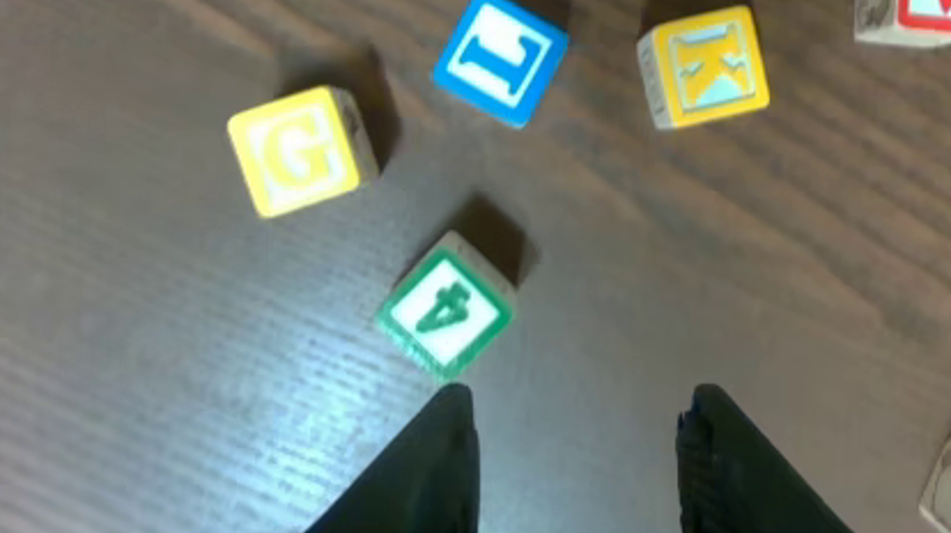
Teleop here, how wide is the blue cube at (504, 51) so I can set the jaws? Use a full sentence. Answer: The real width of the blue cube at (504, 51) is roughly 3.0 cm.
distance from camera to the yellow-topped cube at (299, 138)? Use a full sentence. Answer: Judging by eye, the yellow-topped cube at (299, 138) is 21.0 cm from the camera.
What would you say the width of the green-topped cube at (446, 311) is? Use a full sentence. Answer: For the green-topped cube at (446, 311), the width is 3.4 cm.
